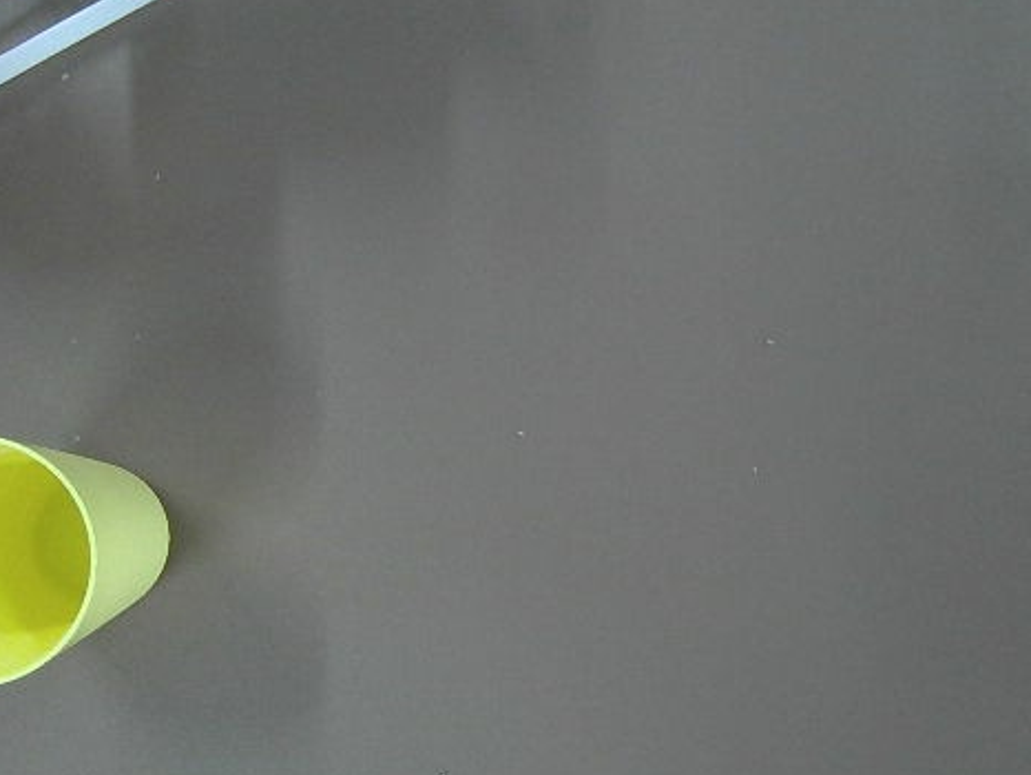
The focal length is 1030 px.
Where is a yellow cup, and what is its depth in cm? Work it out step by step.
Position in the image: (21, 543)
Opposite edges: (26, 446), (26, 672)
Apparent size = 672 − 446 = 226 px
Physical size ≈ 7.8 cm
Depth = focal length × physical size / apparent size = 1030 × 7.8 / 226 = 35.5 cm
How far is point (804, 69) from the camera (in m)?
0.394
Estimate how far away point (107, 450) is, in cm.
39.0
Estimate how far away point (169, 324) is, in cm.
39.1
